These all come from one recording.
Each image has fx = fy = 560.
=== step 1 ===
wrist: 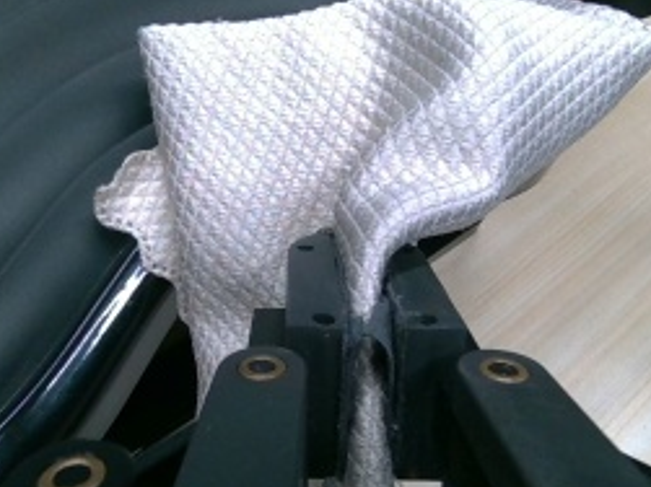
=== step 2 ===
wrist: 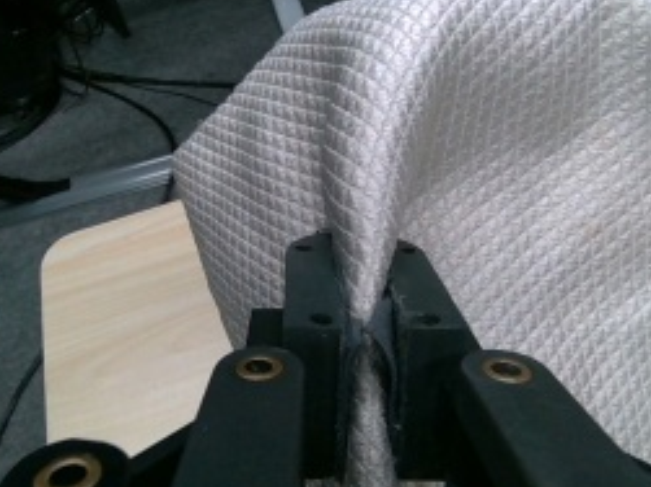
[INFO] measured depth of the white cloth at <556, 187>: 150 millimetres
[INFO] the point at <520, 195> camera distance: 146 millimetres
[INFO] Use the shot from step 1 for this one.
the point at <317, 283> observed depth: 92 millimetres
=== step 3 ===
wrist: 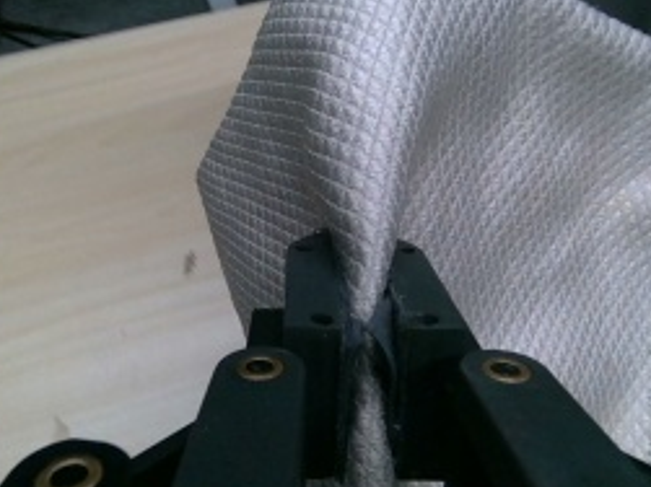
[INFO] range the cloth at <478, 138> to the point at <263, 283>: 65 millimetres
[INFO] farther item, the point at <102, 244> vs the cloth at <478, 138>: the point at <102, 244>
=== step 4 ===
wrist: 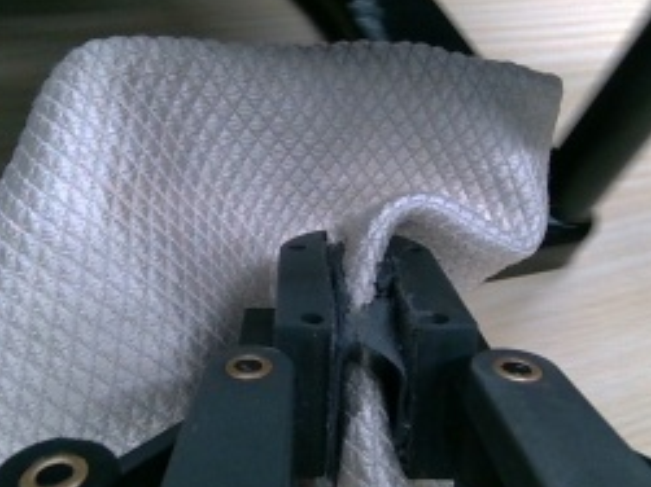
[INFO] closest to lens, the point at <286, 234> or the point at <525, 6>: the point at <286, 234>
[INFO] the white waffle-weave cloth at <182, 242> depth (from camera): 104 millimetres
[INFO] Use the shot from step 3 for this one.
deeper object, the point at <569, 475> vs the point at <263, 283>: the point at <263, 283>
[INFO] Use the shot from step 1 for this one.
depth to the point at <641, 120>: 325 millimetres
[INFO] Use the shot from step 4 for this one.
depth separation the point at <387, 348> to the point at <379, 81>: 26 millimetres
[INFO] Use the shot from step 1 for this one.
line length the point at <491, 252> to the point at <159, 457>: 226 millimetres
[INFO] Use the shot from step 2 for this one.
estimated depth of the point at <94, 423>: 322 millimetres
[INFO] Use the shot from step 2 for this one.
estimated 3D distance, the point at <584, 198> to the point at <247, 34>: 1455 millimetres
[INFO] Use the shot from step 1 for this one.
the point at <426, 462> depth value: 80 millimetres
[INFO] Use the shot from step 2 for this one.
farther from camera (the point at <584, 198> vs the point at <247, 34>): the point at <247, 34>
